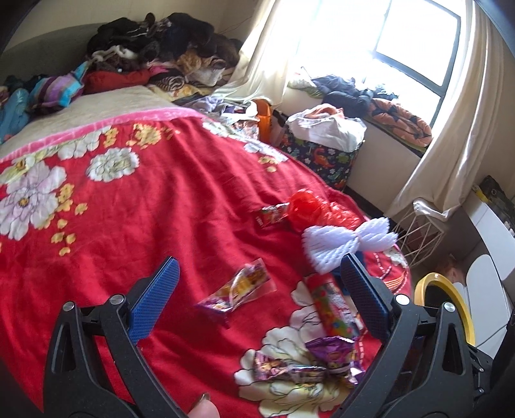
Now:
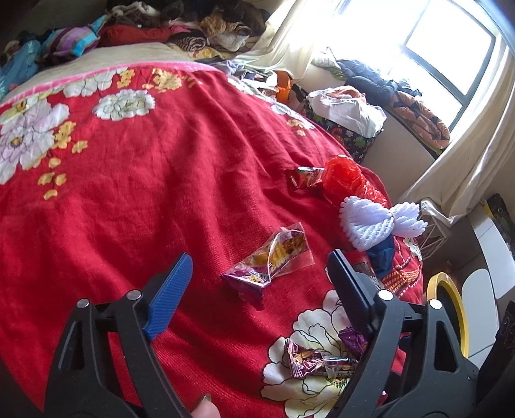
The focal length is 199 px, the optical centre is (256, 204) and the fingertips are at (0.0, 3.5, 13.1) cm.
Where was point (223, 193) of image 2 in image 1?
[198, 241]
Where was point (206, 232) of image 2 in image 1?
[185, 274]
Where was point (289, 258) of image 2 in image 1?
[254, 287]
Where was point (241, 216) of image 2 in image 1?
[212, 258]
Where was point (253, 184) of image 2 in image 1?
[222, 230]
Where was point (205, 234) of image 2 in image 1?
[184, 276]
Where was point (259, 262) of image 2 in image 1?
[226, 293]
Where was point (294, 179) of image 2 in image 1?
[260, 219]
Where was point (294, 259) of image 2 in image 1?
[259, 288]
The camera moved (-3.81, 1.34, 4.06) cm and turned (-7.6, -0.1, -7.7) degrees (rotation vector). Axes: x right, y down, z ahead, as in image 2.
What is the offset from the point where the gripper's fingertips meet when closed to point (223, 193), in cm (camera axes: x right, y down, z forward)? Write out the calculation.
In image 1: (198, 241)
Lens distortion: too large to triangulate
Depth ≈ 17.3 cm
Right of the camera = (x − centre x) × depth / focal length = (223 − 256) × 17.3 / 199 = -2.9 cm
Down from the camera = (y − centre y) × depth / focal length = (193 − 204) × 17.3 / 199 = -1.0 cm
From the fingertips = (right, down, depth) − fingertips = (-2.9, -1.0, 17.3) − (0.0, 3.5, 13.1) = (-2.9, -4.5, 4.2) cm
If I closed now, would that point be between the fingertips? no
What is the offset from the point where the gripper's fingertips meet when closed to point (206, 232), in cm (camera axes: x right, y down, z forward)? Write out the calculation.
In image 1: (185, 274)
Lens distortion: too large to triangulate
Depth ≈ 13.9 cm
Right of the camera = (x − centre x) × depth / focal length = (206 − 256) × 13.9 / 199 = -3.5 cm
Down from the camera = (y − centre y) × depth / focal length = (232 − 204) × 13.9 / 199 = 2.0 cm
From the fingertips = (right, down, depth) − fingertips = (-3.5, 2.0, 13.9) − (0.0, 3.5, 13.1) = (-3.5, -1.5, 0.8) cm
If I closed now, would that point be between the fingertips? maybe
